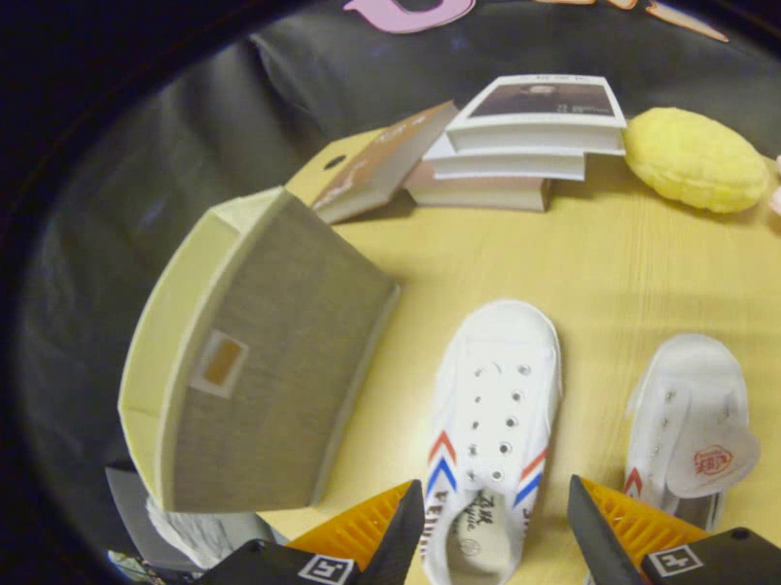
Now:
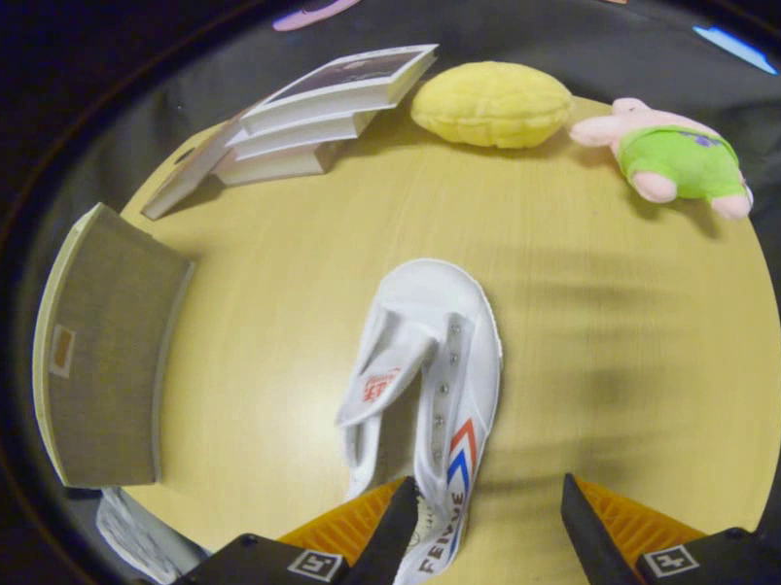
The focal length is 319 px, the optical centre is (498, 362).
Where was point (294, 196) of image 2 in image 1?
[513, 231]
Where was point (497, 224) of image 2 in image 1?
[729, 297]
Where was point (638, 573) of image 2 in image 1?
on the gripper
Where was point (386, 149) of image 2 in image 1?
[601, 194]
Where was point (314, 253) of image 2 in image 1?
[560, 301]
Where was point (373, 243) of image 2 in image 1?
[625, 301]
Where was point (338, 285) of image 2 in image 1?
[595, 341]
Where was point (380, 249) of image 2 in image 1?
[633, 309]
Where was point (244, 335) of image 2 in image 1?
hidden
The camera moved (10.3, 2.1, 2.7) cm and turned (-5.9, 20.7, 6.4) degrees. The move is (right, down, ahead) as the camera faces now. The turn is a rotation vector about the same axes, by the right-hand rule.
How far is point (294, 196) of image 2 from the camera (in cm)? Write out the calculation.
Same point in image 1: (513, 231)
Lens distortion: too large to triangulate
Estimated depth ≈ 23.1 cm
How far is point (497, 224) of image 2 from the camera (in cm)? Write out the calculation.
Same point in image 1: (729, 297)
Lens distortion: too large to triangulate
Estimated depth ≈ 23.7 cm
